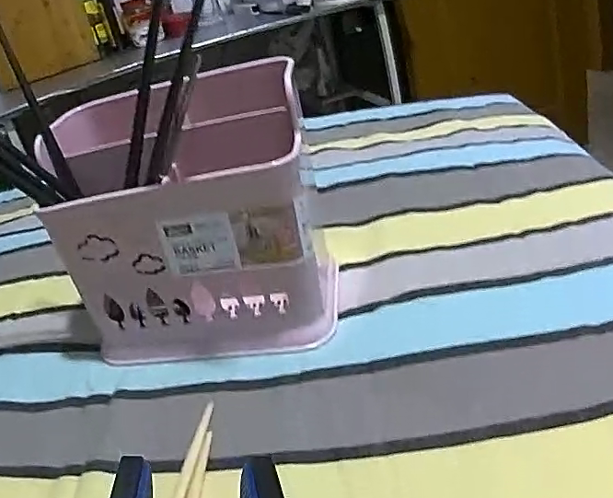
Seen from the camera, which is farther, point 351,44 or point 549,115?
point 549,115

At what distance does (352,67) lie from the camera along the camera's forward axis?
1.781 meters

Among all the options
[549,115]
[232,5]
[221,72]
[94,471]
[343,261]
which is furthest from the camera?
[549,115]

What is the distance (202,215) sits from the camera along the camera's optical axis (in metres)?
0.272

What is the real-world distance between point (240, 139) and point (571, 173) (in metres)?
0.272

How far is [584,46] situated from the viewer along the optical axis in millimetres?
1893

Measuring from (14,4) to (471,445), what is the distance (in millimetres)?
1686

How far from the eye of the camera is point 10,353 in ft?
1.132

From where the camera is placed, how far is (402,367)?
0.921ft

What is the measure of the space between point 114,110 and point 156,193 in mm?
107

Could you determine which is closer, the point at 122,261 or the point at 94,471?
the point at 94,471

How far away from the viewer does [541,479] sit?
21.0cm

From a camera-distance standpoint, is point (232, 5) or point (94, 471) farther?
point (232, 5)

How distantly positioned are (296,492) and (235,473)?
0.105 feet

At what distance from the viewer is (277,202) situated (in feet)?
0.879

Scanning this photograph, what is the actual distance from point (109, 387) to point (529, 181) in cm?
33.7

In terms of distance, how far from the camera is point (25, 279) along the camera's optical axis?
43.7cm

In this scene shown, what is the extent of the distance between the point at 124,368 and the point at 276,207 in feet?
0.453

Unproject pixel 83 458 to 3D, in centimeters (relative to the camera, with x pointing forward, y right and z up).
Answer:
(26.0, -11.3, -10.7)

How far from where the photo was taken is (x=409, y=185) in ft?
1.459

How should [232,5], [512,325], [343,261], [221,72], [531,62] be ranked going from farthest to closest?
1. [531,62]
2. [232,5]
3. [343,261]
4. [221,72]
5. [512,325]

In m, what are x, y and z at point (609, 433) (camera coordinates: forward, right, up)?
(0.220, 0.141, -0.075)

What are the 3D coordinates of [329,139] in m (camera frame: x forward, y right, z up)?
(0.599, 0.027, 0.117)
